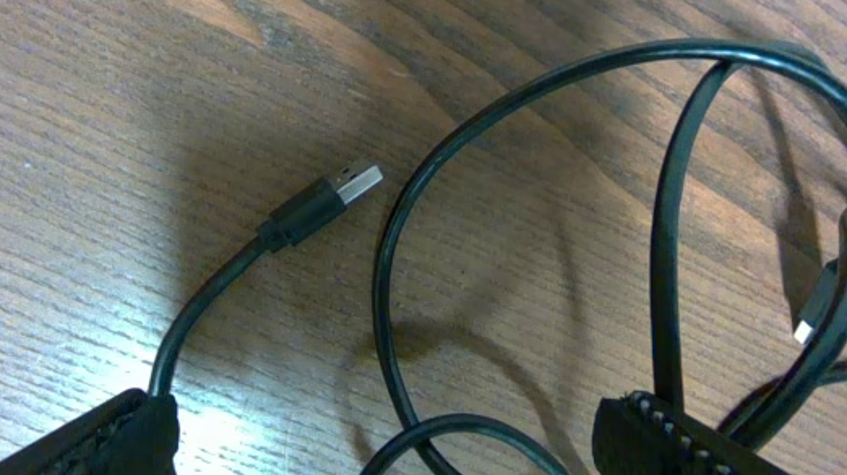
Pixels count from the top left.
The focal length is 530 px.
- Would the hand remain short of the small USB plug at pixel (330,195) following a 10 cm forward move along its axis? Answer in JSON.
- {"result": false}
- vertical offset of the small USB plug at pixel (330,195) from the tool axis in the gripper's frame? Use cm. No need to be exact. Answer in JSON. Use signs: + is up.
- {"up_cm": 2}
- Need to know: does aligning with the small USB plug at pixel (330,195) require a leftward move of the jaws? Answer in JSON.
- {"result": true}
